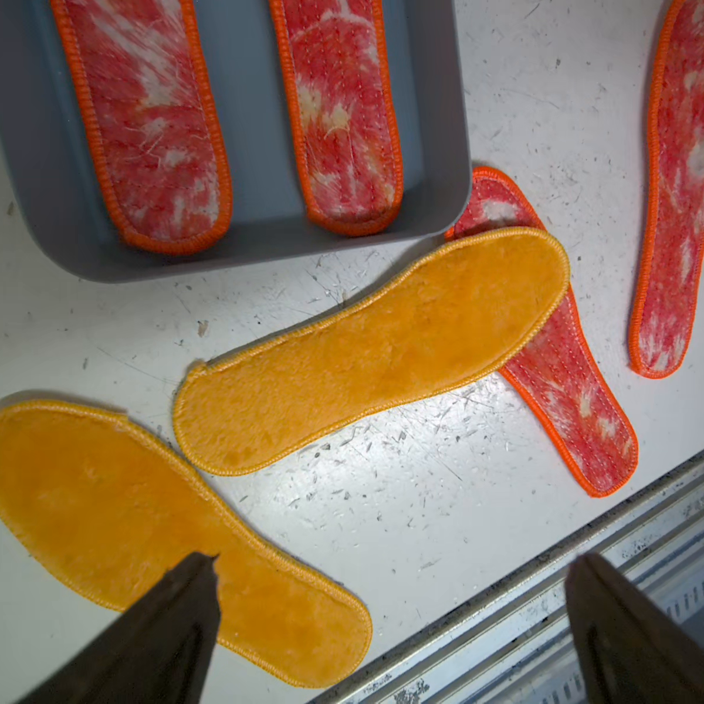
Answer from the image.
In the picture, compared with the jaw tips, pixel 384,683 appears lower.
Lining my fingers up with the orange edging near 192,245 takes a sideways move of 9.8cm left.
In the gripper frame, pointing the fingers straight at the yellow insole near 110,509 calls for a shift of 14.5cm left and 7.0cm down.
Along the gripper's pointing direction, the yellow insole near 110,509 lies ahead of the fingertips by 8.2cm.
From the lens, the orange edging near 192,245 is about 19.0cm away.
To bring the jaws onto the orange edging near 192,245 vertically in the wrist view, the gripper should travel 4.5cm up.
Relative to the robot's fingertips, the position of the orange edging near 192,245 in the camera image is higher.
